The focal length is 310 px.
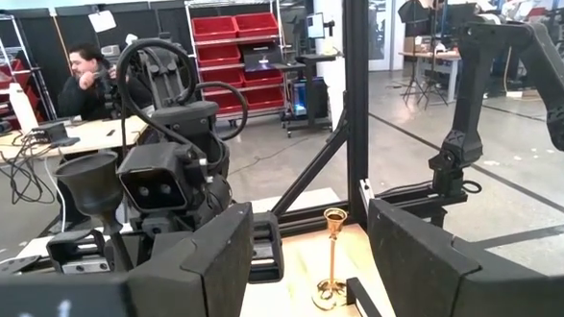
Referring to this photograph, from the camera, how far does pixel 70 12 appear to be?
13.168 ft

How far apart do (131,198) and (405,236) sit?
0.222m

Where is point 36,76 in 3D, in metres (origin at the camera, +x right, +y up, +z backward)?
(-3.093, 1.033, -3.901)

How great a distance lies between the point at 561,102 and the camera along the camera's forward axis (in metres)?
0.526

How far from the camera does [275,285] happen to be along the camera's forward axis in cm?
54.4

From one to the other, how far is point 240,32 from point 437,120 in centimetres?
279.8

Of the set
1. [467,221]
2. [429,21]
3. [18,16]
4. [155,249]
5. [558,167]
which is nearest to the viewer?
[155,249]

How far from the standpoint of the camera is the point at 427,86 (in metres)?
4.831

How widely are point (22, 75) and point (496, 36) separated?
4.834 metres

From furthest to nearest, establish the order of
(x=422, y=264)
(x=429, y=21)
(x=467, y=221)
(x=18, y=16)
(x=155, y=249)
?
1. (x=429, y=21)
2. (x=18, y=16)
3. (x=467, y=221)
4. (x=155, y=249)
5. (x=422, y=264)

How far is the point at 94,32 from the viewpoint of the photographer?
412.1cm

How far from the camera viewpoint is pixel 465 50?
0.611 m

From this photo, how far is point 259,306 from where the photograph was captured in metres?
0.504

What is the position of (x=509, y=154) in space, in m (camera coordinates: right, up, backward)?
(2.168, 0.041, -2.910)

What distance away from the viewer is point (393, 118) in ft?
13.993

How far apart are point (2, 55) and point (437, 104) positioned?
5.786m

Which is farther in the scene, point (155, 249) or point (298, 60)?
point (298, 60)

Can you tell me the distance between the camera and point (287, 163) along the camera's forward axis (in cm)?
313.6

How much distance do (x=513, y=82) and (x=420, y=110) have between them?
148.5 centimetres

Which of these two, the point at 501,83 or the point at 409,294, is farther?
the point at 501,83

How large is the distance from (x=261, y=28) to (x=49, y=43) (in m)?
2.741

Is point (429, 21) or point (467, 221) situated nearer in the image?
point (467, 221)

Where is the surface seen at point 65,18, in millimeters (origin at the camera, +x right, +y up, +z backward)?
(-2796, 1808, -4013)
